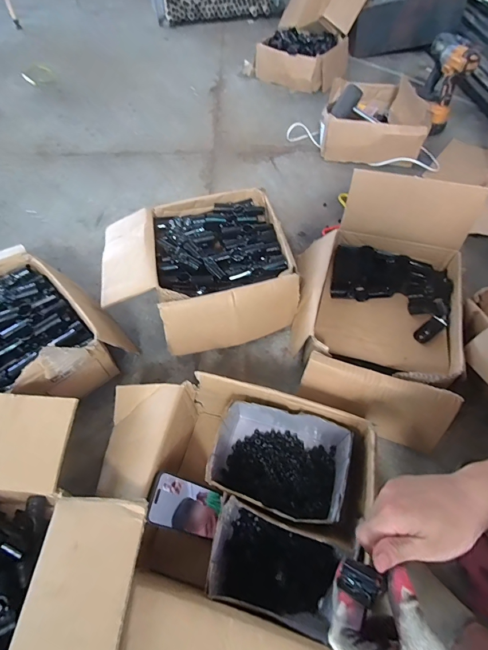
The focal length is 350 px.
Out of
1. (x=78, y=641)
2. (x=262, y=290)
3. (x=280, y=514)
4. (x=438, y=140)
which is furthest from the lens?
(x=438, y=140)

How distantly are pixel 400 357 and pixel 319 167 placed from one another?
2.633 ft

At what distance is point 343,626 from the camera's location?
12.99 inches

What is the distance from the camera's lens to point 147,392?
1.959 feet

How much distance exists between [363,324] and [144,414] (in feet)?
1.549

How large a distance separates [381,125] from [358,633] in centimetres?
123.5

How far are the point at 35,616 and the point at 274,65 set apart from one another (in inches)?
75.37

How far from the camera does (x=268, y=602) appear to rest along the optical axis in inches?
20.33

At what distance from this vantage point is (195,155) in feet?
4.156

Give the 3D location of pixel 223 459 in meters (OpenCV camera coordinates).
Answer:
(-0.039, 0.248, 0.638)

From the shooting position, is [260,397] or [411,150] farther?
[411,150]

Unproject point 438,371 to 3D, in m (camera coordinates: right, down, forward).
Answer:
(0.374, 0.089, 0.664)

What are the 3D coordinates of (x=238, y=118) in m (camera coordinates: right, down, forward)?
(-0.022, -0.844, 1.406)

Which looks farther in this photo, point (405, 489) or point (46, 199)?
point (46, 199)

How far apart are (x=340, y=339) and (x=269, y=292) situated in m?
0.178

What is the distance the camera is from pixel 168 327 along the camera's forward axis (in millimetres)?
716

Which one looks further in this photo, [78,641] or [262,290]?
[262,290]

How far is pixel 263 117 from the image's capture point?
1.441 metres

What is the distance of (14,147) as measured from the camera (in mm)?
1303

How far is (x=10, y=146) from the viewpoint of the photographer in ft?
4.294

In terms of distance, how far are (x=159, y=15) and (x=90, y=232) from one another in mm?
1893

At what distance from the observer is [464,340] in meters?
0.650

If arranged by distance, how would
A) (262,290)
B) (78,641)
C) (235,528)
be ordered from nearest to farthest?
(78,641) < (235,528) < (262,290)
